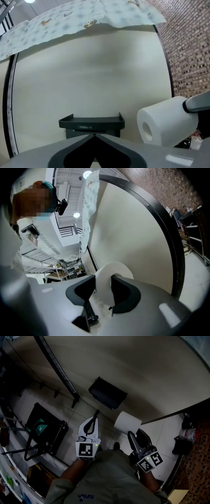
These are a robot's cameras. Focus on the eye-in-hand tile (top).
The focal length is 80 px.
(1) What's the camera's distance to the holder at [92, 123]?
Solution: approx. 17.1 cm
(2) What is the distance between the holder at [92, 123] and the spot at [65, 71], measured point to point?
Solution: approx. 25.6 cm
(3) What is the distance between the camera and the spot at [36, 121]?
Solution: approx. 27.8 cm
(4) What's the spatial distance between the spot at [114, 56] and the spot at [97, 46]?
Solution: approx. 8.8 cm
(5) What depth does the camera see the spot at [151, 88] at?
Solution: approx. 29.2 cm
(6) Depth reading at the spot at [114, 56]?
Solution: approx. 32.6 cm
